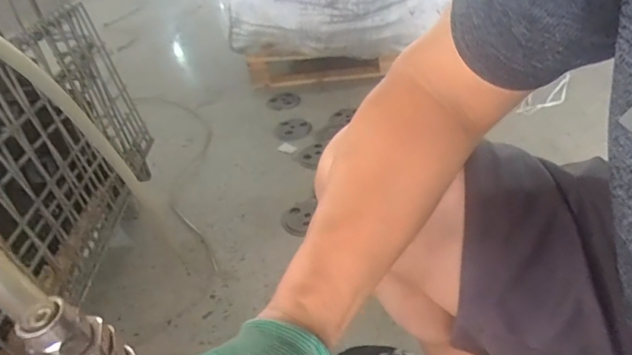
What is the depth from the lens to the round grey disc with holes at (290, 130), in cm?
148.1
